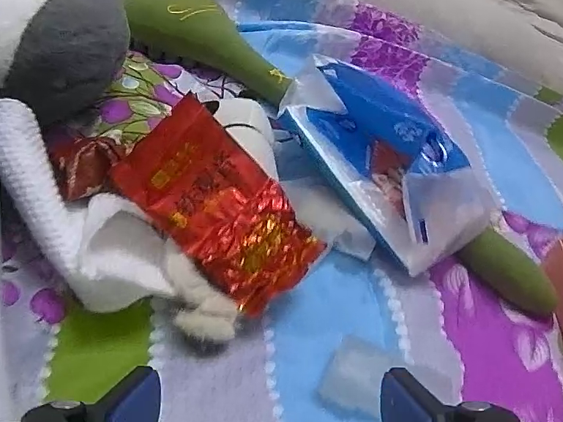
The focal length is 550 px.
Operator: How long does the red foil tea packet located at (201, 189) measure from end to end?
[A] 0.101m
[B] 0.069m
Robot: [A] 0.101m
Operator: Determine the physical width of the red foil tea packet located at (201, 189).
[A] 0.055m
[B] 0.026m
[C] 0.118m
Robot: [A] 0.055m
Operator: how far away is the red foil tea packet located at (201, 189) from the camera in this shot
[A] 0.266m
[B] 0.125m
Robot: [A] 0.266m
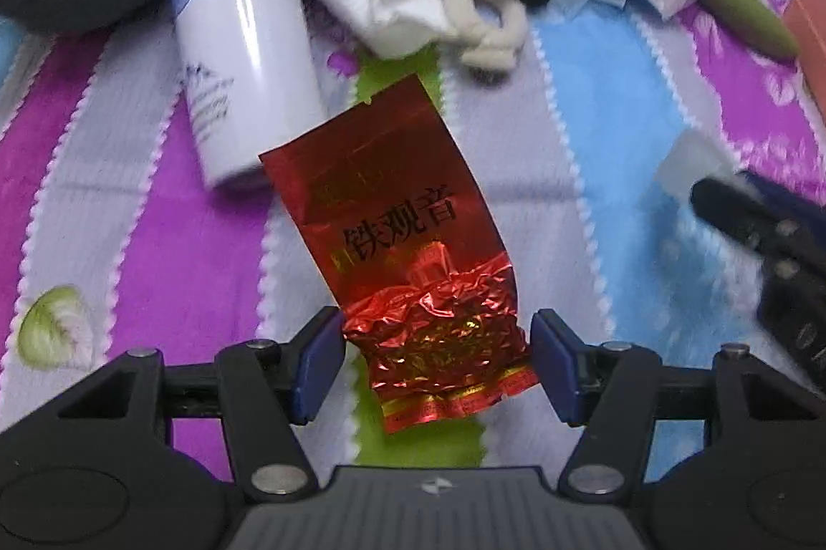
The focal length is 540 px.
Operator: how far away is the white spray can from the camera in this shot
[A] 0.132m
[B] 0.085m
[C] 0.055m
[D] 0.205m
Robot: [D] 0.205m
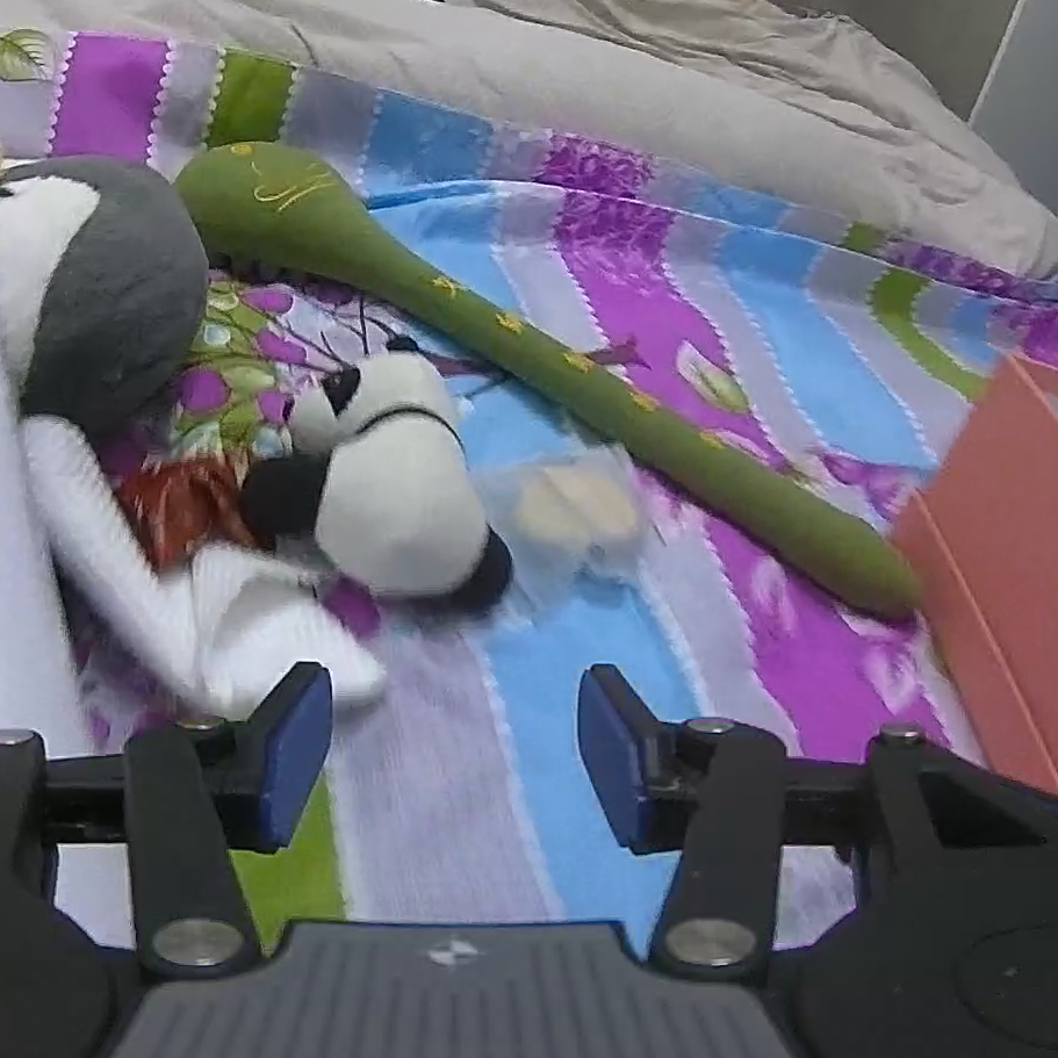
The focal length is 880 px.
Operator: how far away is the long green plush located at (268, 206) from the camera in this shot
[A] 0.871m
[B] 0.438m
Robot: [B] 0.438m
